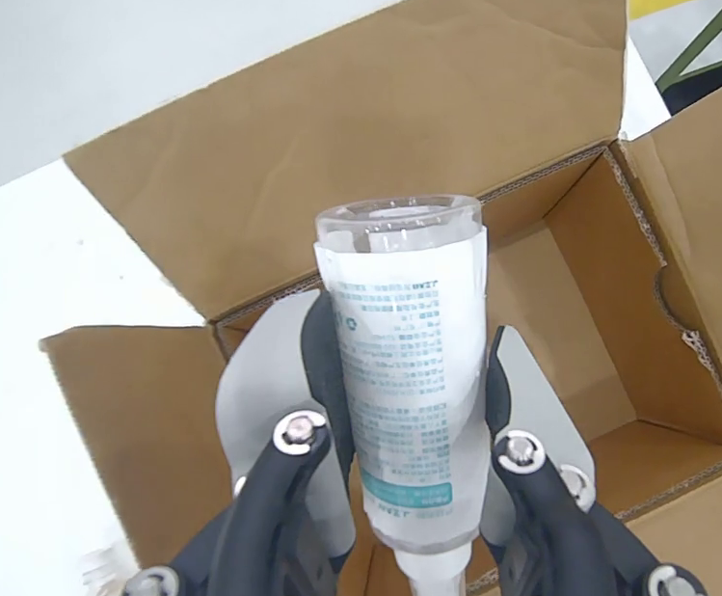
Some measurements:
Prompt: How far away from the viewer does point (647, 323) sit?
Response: 327 mm

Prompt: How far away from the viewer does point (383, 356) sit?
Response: 111 mm

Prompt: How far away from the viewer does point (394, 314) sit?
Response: 107 mm

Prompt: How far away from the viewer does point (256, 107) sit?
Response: 244 mm

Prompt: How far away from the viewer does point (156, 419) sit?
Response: 203 mm

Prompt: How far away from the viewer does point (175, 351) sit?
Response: 240 mm

